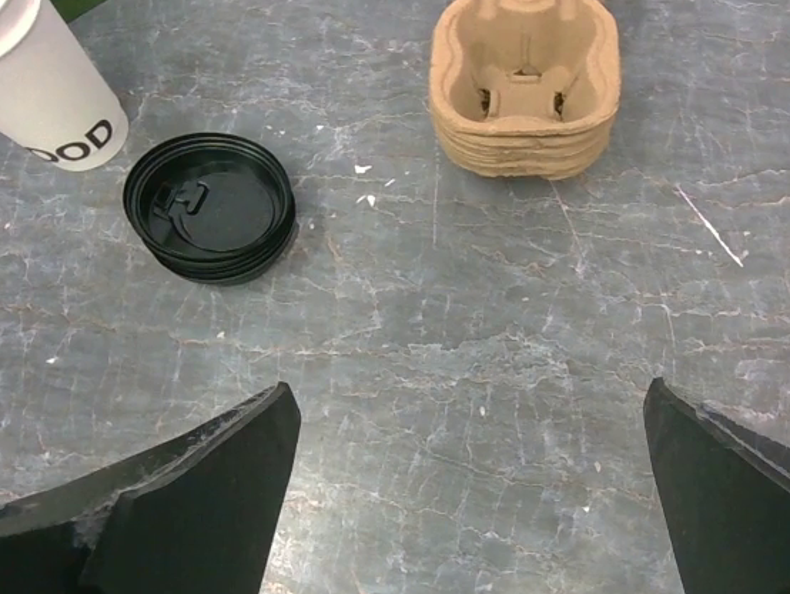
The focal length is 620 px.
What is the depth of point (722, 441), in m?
0.105
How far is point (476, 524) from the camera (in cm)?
34.3
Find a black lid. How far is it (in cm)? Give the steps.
Pixel: (208, 197)
Opposite edges: (155, 148), (271, 264)
Apparent size = √((271 − 155)² + (264 − 148)²) = 164 px
Actual size ≈ 10.0 cm
Depth = focal length × actual size / apparent size = 620 × 10.0 / 164 = 37.8 cm
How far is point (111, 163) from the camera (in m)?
0.423
